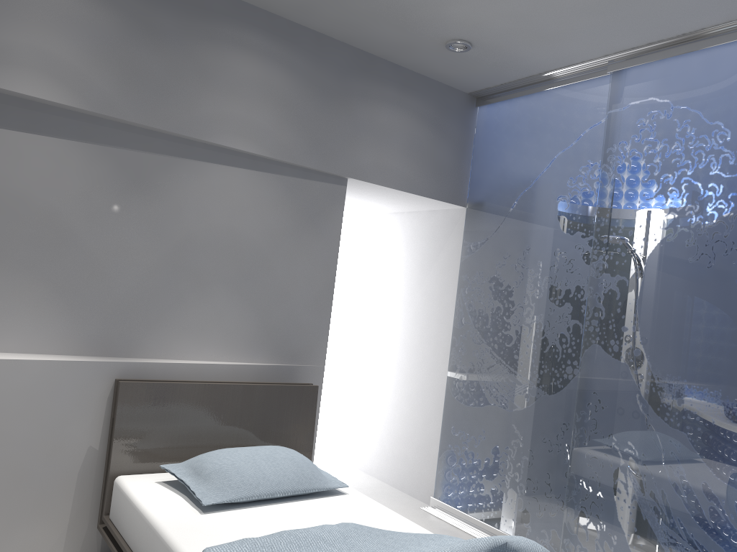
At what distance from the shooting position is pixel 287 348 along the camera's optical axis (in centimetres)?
354

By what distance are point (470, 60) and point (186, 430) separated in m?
2.53

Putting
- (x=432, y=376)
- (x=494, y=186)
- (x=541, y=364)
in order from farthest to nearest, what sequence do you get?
(x=432, y=376) → (x=494, y=186) → (x=541, y=364)

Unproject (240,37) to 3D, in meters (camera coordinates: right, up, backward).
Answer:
(-0.65, 1.22, -3.25)

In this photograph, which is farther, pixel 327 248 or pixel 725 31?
pixel 327 248

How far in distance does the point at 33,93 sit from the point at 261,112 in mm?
1074

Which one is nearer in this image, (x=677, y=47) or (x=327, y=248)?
(x=677, y=47)

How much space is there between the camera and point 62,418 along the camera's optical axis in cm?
274

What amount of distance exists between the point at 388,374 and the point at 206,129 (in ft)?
7.74

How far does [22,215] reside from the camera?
9.09 ft

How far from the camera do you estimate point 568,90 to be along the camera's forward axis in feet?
12.0

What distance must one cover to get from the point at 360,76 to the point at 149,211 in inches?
57.6

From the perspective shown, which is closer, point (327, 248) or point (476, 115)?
point (327, 248)

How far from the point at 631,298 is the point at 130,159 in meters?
2.53

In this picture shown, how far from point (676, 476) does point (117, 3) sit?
3.32 metres

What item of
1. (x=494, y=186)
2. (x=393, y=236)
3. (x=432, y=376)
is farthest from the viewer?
(x=393, y=236)

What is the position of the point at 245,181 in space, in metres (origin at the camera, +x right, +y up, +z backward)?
(-0.65, 0.50, -3.36)

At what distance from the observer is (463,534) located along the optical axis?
3768 millimetres

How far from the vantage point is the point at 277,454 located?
2.86m

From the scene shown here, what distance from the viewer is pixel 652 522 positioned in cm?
295

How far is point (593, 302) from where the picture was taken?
3.34 m

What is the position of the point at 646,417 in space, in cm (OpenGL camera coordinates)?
(132, -68, -303)

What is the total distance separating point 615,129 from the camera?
3.36 meters
